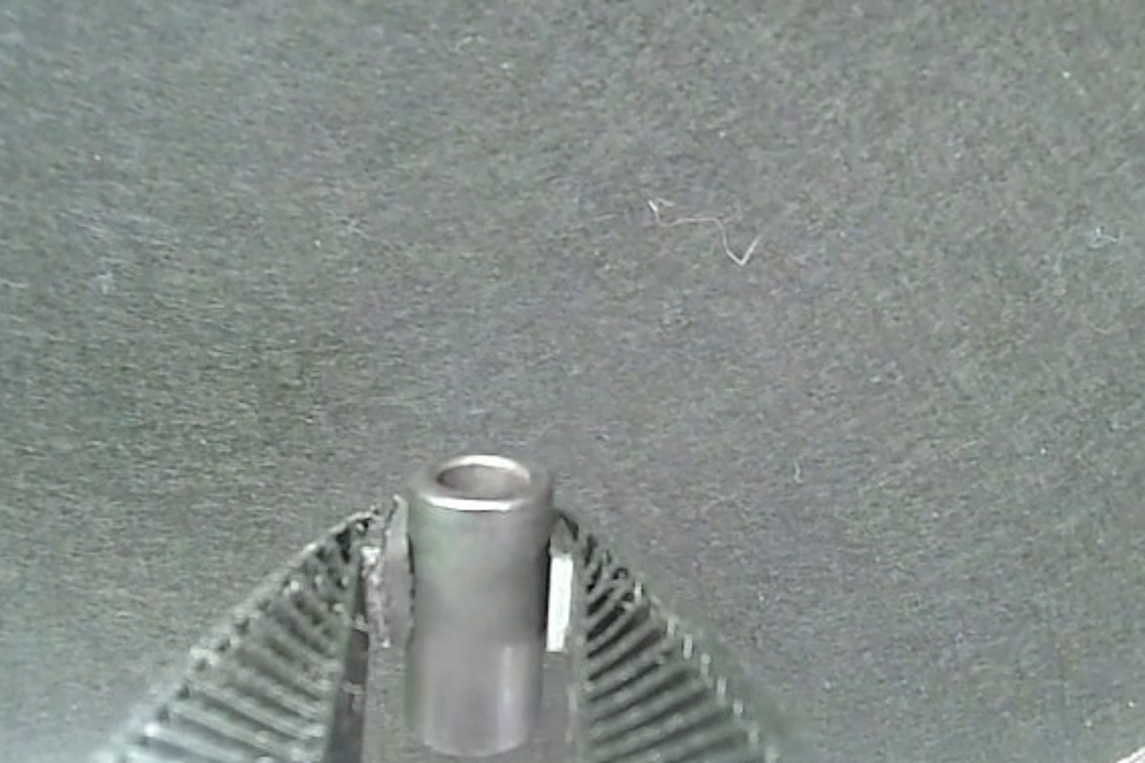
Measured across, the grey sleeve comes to 0.7 in.
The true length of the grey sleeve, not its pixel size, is 1.7 in.
